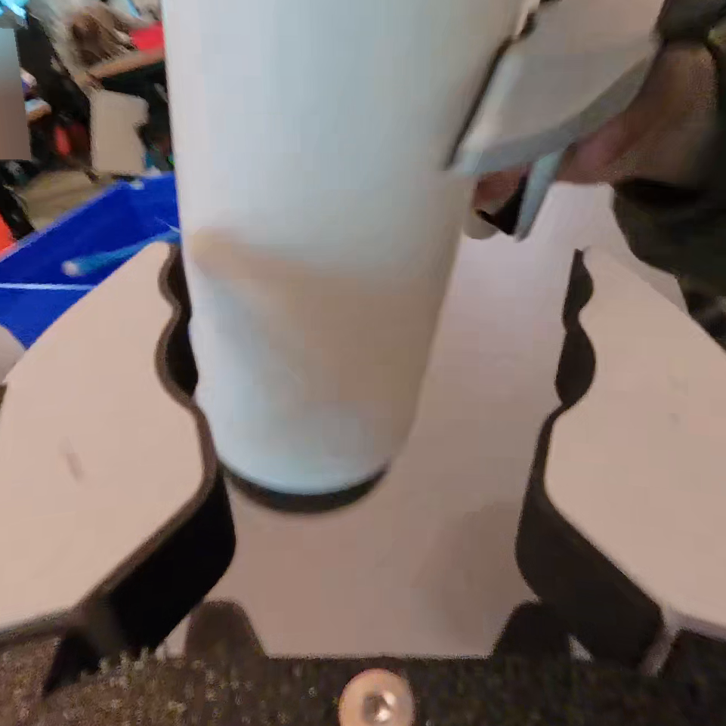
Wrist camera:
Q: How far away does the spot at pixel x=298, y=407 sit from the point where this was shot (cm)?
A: The spot at pixel x=298, y=407 sits about 14.9 centimetres away.
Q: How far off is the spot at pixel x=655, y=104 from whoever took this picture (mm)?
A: Roughly 210 millimetres from the viewpoint.
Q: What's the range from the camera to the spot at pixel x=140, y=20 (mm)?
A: It's about 3479 millimetres away.
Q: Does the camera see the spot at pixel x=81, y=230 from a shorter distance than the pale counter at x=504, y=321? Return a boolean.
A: false
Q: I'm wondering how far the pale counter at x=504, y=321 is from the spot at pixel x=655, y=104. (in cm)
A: About 23.4 centimetres apart.
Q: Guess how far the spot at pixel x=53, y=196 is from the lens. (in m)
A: 4.362 metres or so.
